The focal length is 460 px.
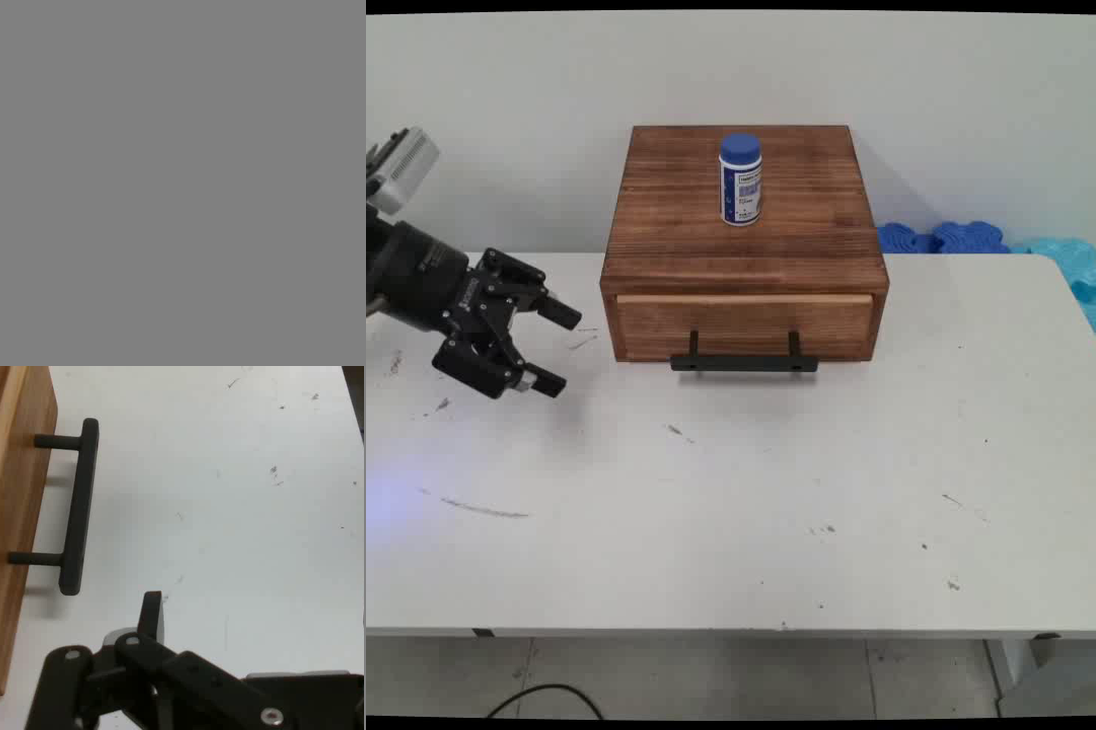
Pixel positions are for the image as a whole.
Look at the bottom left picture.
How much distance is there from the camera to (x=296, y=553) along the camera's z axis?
1.434 ft

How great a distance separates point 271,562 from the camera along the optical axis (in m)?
0.431

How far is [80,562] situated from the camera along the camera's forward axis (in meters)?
0.358

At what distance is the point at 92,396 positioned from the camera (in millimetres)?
545

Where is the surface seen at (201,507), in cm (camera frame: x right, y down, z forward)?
(2.0, -4.1, 46.4)

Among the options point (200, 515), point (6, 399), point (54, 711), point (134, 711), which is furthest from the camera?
point (200, 515)

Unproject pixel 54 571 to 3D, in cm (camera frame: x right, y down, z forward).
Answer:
(-11.5, 2.1, 41.9)

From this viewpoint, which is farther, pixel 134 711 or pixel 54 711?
pixel 134 711

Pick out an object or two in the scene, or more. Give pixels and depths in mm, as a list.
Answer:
- handle [79, 505]: 380 mm

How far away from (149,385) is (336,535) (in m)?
0.289

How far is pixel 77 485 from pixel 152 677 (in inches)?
11.59

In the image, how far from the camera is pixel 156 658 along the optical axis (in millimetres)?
125

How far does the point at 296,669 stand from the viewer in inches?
14.87

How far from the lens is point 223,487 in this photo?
0.480 metres

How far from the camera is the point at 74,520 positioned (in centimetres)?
37.2

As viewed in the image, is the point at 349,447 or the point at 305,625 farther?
the point at 349,447

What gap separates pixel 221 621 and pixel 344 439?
0.890 ft

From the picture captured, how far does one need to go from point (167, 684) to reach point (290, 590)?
31.9cm
